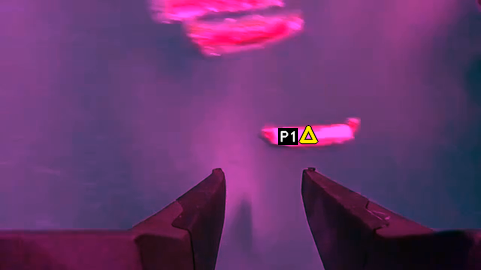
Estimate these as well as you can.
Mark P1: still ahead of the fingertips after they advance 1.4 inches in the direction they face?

yes

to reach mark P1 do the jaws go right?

yes

